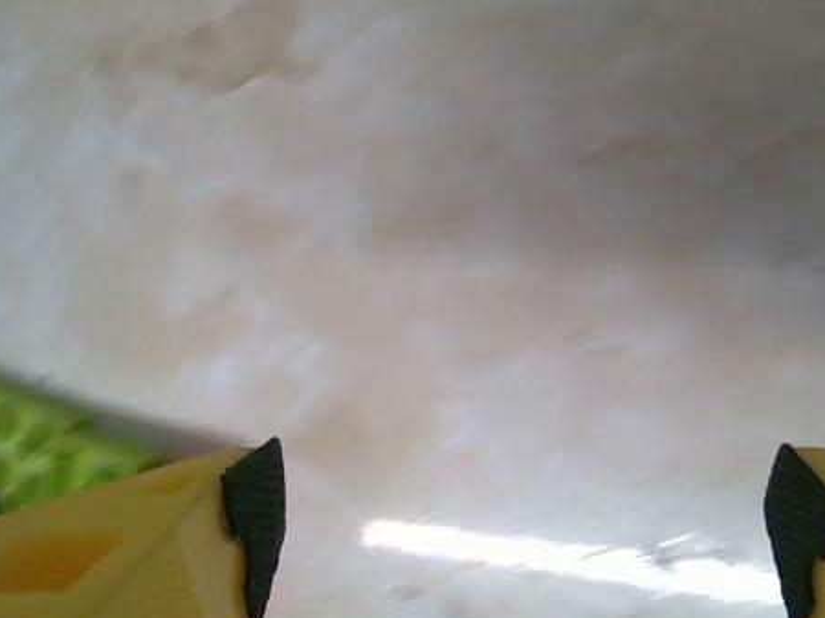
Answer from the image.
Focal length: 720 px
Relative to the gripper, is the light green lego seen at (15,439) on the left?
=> yes
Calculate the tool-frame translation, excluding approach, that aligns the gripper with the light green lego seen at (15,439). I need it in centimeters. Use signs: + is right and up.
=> (-15.4, -8.5)
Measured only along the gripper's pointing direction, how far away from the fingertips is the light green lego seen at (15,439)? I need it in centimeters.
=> 9.8
